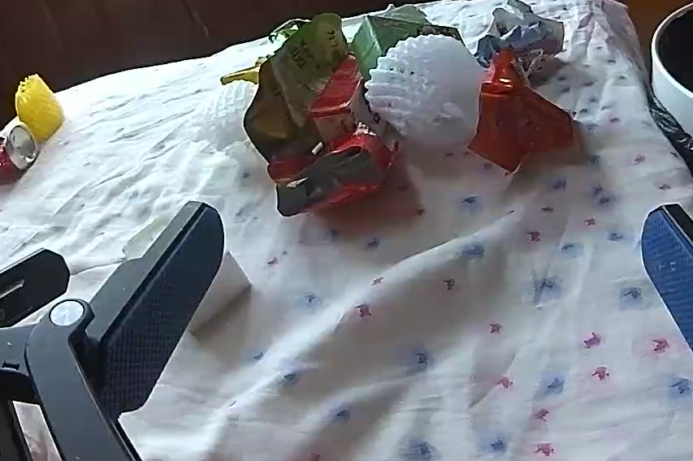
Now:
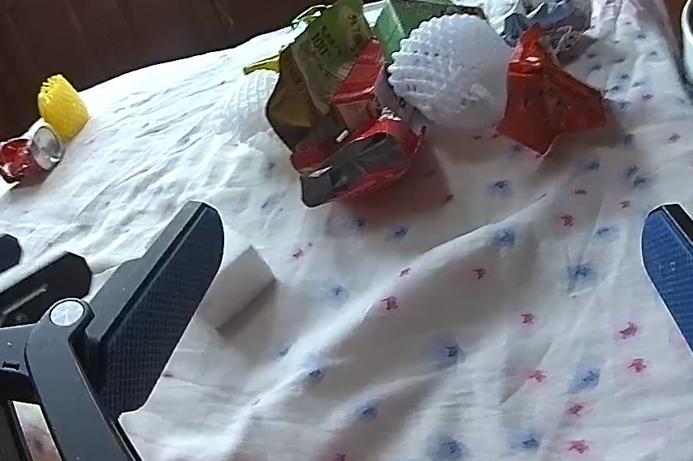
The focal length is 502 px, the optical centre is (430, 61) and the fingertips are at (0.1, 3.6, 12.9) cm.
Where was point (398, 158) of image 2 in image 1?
[372, 172]
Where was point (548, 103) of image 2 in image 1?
[519, 123]
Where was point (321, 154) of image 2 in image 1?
[297, 166]
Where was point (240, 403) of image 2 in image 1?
[216, 405]
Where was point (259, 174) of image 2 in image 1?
[234, 183]
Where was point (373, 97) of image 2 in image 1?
[349, 112]
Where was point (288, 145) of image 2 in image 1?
[265, 156]
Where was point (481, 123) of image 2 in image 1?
[453, 141]
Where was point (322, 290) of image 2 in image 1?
[297, 297]
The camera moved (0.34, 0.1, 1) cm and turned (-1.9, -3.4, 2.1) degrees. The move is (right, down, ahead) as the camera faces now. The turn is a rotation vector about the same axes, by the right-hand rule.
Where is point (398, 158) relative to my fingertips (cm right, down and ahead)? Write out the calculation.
In image 1: (372, 172)
Lens distortion: small
Without the rotation = (372, 172) rotated by (1.9, 3.4, -2.1) degrees = (406, 156)
Parallax in x = 406 - 398 = 8 px, too small to triangulate
Estimated depth ~ 25.7 cm
Right of the camera = (x - centre x) * depth / focal length = (398 - 430) * 25.7 / 502 = -1.6 cm
Down from the camera = (y - centre y) * depth / focal length = (158 - 61) * 25.7 / 502 = 5.0 cm
From the fingertips = (right, down, depth) - fingertips = (-1.6, 5.0, 25.7) - (0.1, 3.6, 12.9) = (-1.7, 1.4, 12.8) cm
Between the fingers? no
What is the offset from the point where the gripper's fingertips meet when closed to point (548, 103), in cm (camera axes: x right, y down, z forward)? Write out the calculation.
In image 1: (519, 123)
Lens distortion: small
Without the rotation = (519, 123) rotated by (1.9, 3.4, -2.1) degrees = (552, 103)
Parallax in x = 552 - 548 = 4 px, too small to triangulate
Estimated depth ~ 27.5 cm
Right of the camera ~ 6.6 cm
Down from the camera ~ 2.4 cm
From the fingertips = (right, down, depth) - fingertips = (6.6, 2.4, 27.5) - (0.1, 3.6, 12.9) = (6.5, -1.2, 14.6) cm
Between the fingers? no
